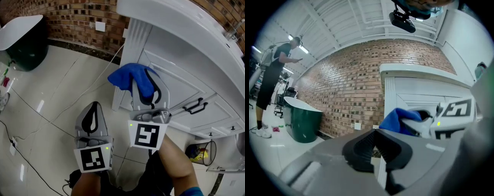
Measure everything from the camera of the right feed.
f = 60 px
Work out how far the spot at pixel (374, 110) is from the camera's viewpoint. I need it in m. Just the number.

0.711

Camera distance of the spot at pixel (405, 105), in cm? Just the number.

22.6

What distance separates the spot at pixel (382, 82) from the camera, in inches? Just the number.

12.4

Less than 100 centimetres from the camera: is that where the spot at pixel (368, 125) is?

Yes.

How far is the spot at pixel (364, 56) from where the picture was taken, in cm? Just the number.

102.7

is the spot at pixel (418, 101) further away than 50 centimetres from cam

No.

